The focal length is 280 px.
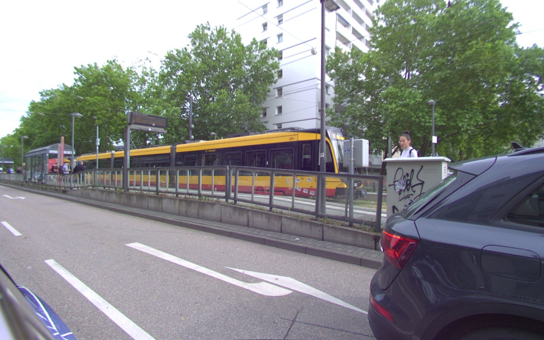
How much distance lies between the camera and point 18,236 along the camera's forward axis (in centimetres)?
670

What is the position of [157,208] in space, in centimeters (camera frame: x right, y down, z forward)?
(-366, 129, 941)

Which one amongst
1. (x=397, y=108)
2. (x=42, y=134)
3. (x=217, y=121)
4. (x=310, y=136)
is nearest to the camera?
(x=310, y=136)

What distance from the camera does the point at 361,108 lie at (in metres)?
33.1

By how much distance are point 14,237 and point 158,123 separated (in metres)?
6.91

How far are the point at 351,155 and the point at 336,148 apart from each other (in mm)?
9204

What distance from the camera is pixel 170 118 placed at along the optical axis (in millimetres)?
36386

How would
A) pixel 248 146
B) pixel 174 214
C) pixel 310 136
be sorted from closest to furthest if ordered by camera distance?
pixel 174 214
pixel 310 136
pixel 248 146

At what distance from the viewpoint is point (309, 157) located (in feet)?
41.4

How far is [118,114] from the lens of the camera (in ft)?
129

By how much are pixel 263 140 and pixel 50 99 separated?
55.1m

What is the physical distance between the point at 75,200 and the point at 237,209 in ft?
36.7

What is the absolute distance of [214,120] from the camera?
37.1m

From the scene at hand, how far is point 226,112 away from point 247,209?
3376 centimetres

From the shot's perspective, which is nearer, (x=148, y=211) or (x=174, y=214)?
(x=174, y=214)

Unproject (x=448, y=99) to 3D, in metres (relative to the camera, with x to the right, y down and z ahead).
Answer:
(16.34, -6.09, 25.49)

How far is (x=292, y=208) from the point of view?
5.91 meters

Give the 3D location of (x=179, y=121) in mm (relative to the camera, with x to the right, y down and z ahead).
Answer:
(-11898, -6301, 38161)

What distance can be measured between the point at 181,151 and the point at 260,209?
14.2 meters

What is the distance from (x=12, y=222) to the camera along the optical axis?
343 inches

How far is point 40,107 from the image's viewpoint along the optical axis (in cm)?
5665

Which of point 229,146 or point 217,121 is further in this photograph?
point 217,121

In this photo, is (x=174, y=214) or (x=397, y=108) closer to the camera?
(x=174, y=214)
